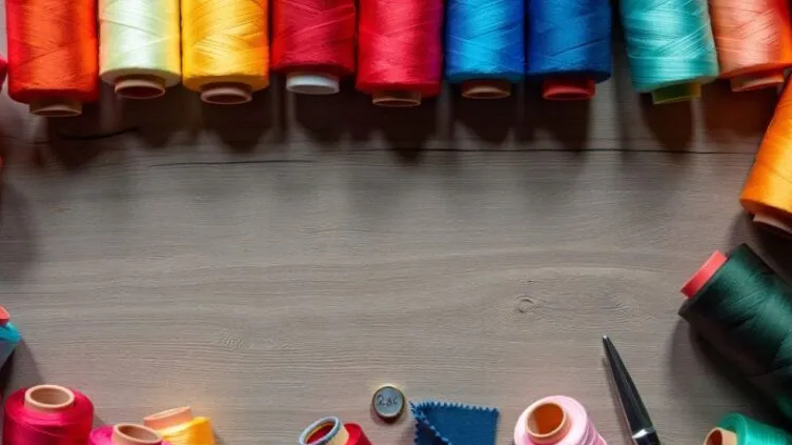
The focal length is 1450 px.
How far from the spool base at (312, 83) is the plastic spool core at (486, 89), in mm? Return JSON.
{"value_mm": 81}
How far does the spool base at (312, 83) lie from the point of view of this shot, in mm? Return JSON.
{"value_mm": 667}
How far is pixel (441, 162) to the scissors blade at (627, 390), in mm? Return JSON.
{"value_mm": 140}
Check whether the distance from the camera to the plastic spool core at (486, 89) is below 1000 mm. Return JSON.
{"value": true}
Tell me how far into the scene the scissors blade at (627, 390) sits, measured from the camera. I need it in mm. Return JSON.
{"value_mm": 688}
